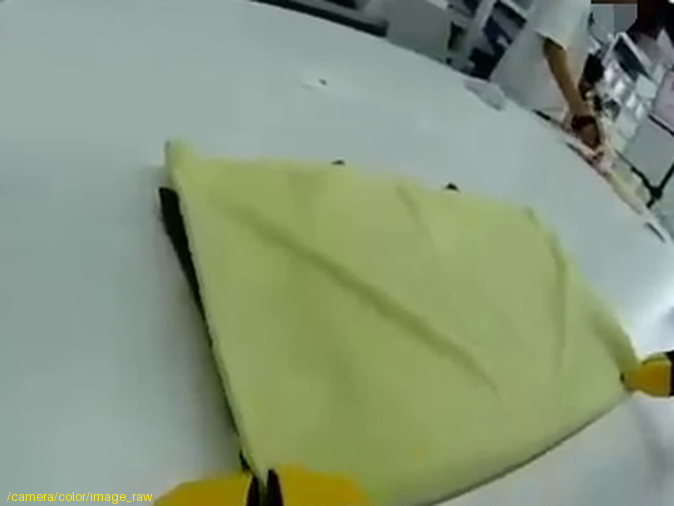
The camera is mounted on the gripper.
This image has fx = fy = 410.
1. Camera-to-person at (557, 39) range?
The person at (557, 39) sits about 1176 mm away.
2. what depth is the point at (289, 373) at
Somewhere near 147 mm.
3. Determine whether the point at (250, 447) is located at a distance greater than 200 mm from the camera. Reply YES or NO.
NO.
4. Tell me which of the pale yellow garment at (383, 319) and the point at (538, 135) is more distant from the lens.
Probably the point at (538, 135).
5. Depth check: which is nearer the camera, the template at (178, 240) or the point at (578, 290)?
The template at (178, 240) is the nearer one.
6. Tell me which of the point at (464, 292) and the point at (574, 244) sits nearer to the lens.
The point at (464, 292) sits closer.
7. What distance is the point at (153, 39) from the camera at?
I'd estimate 402 mm.
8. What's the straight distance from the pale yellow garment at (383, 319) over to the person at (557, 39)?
1505 mm
